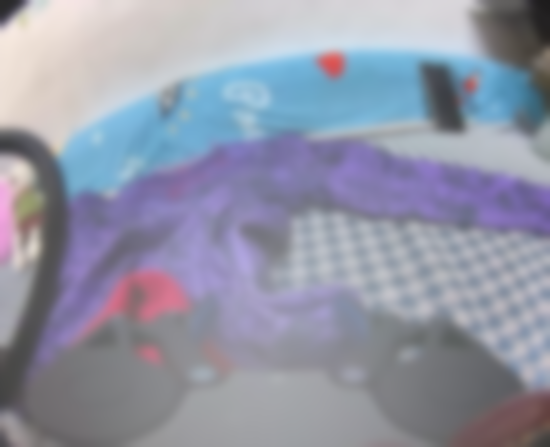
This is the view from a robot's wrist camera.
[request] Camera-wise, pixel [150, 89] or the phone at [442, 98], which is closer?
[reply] The phone at [442, 98]
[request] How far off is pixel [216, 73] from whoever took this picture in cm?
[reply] Around 43 cm
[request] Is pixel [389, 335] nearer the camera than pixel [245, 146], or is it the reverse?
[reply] Pixel [389, 335]
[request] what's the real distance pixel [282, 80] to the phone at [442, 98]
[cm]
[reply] Around 33 cm
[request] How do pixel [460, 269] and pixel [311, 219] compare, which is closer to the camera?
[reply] Pixel [460, 269]
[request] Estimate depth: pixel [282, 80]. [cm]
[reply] Around 42 cm
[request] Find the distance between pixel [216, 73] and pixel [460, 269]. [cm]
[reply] Around 52 cm
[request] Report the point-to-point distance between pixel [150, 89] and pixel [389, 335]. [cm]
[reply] Around 67 cm
